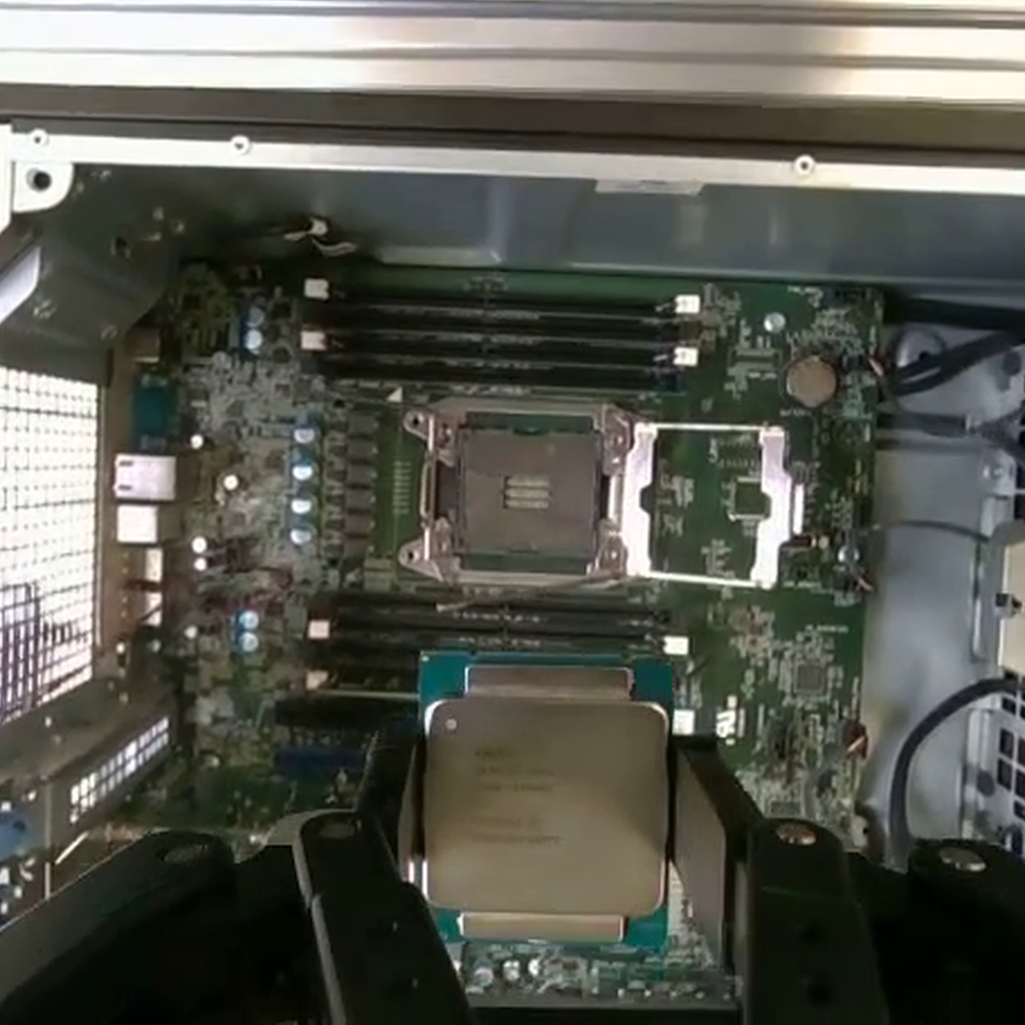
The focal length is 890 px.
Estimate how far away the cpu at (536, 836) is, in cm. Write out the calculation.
Actual size ~ 5.0 cm
Edges: (532, 939), (545, 656)
Apparent size = sqrt((545 - 532)**2 + (939 - 656)**2) = 283 px
Depth = focal length * actual size / apparent size = 890 * 5.0 / 283 = 15.7 cm
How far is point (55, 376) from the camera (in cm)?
29.6
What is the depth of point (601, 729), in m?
0.156
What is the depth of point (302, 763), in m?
0.371
